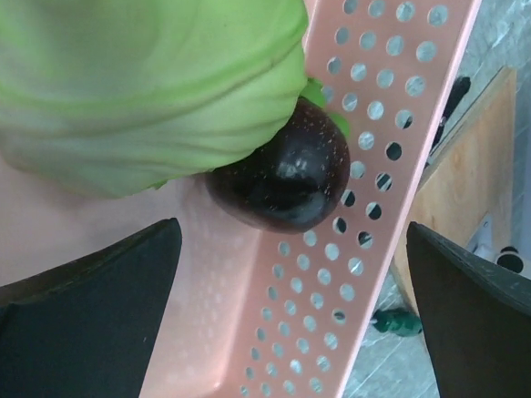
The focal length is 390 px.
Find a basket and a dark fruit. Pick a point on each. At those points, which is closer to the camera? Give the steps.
Basket: at (270, 307), depth ≈ 23.4 cm
Dark fruit: at (280, 188), depth ≈ 15.4 cm
Depths: 15.4 < 23.4
Answer: dark fruit
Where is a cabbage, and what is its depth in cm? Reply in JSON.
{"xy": [114, 67], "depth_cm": 7.2}
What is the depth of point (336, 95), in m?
0.195
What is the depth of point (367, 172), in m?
0.187
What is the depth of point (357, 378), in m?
0.434
